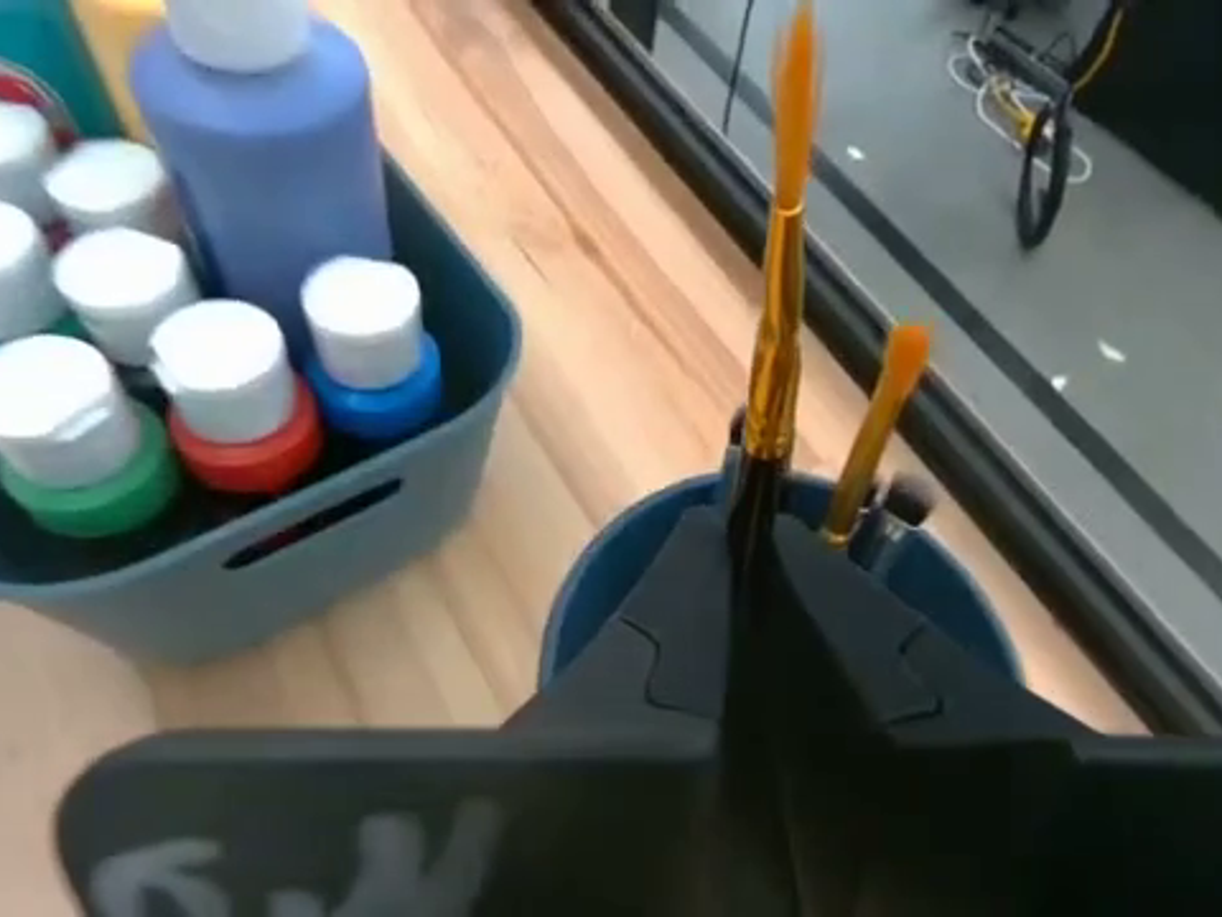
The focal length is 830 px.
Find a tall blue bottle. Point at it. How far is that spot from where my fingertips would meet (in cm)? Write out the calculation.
Where the fingertips would meet: pixel (758, 602), depth ~ 10.9 cm
Tall blue bottle: pixel (245, 67), depth ~ 17.3 cm
Ahead = object depth - fingertip depth = 17.3 - 10.9 = 6.4 cm
Right of the fingertips ~ -10.2 cm
Down from the fingertips ~ -10.2 cm
Distance = sqrt(ahead**2 + right**2 + down**2) = sqrt(6.4**2 + (-10.2)**2 + (-10.2)**2) = 15.8 cm
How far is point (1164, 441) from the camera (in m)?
1.554
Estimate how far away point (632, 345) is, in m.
0.340
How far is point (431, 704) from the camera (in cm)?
24.8
